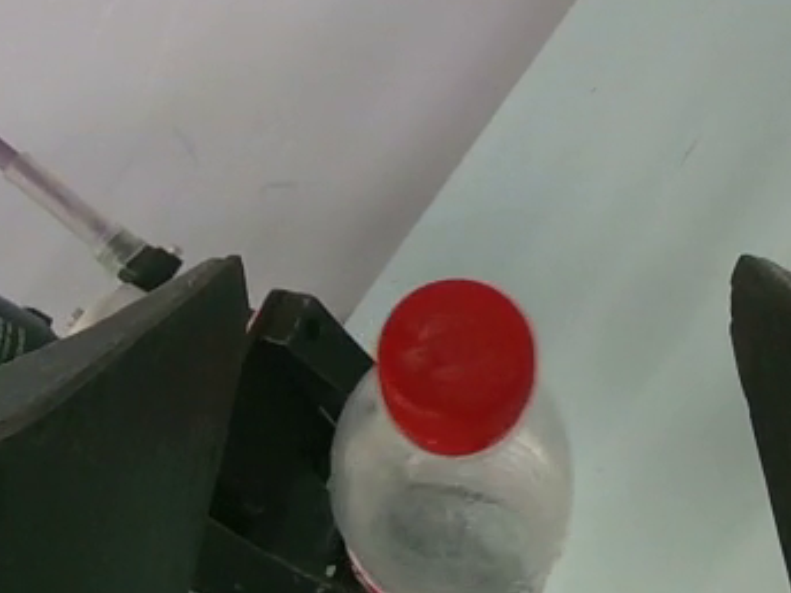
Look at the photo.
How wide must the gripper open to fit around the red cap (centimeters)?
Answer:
3.0 cm
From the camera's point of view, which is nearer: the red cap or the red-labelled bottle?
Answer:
the red cap
